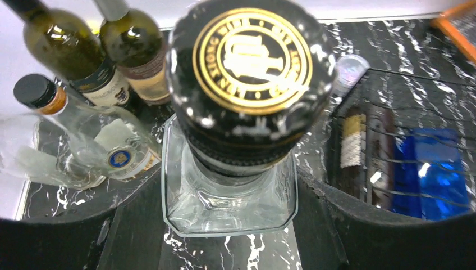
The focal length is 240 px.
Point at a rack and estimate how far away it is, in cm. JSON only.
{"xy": [430, 103], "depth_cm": 45.9}
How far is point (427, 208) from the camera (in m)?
0.337
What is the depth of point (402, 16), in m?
0.529
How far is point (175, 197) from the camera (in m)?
0.115
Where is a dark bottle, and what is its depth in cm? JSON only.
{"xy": [62, 42], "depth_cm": 27.7}
